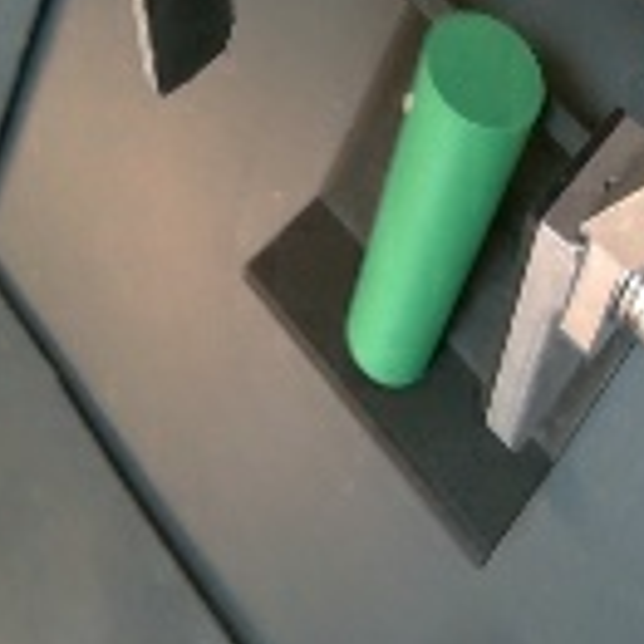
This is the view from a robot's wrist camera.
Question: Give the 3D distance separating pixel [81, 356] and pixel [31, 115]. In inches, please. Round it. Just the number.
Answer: 4

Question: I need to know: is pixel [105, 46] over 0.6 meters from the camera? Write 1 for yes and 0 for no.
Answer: 0

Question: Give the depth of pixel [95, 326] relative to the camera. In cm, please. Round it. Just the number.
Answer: 39

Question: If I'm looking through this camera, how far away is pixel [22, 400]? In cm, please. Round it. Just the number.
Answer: 39

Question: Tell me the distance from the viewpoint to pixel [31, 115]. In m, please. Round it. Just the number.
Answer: 0.40

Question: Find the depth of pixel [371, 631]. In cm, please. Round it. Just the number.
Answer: 32

